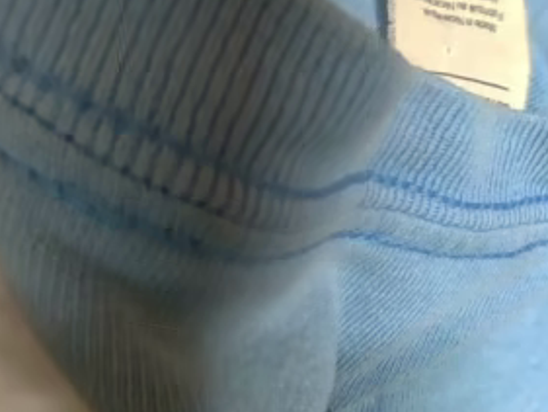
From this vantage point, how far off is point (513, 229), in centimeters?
Roughly 18.6 cm
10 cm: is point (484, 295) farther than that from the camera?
Yes
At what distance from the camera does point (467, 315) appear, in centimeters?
Roughly 18.5 cm
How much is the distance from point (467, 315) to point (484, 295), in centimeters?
Roughly 0.8 cm
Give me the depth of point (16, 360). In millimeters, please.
Roughly 210 mm
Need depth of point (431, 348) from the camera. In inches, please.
Roughly 7.1 in
